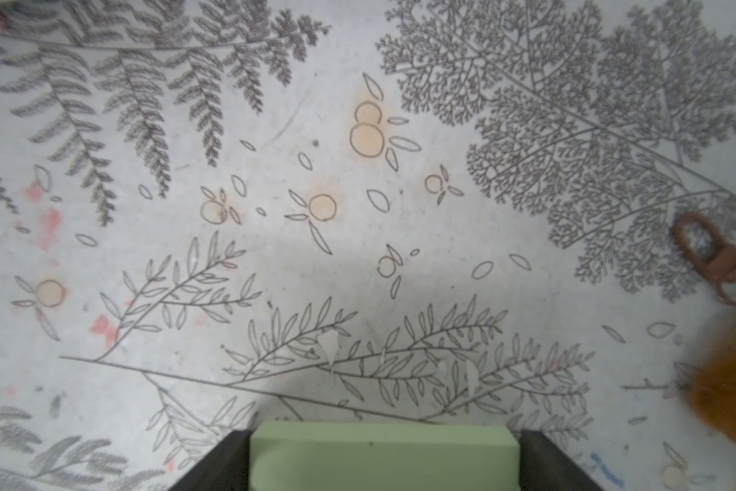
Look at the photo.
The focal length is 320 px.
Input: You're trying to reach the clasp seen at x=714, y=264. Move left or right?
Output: Right
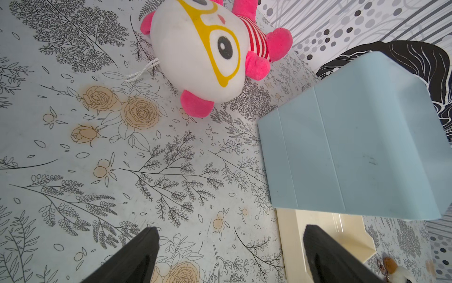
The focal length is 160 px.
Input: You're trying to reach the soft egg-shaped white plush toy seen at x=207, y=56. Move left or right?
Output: Left
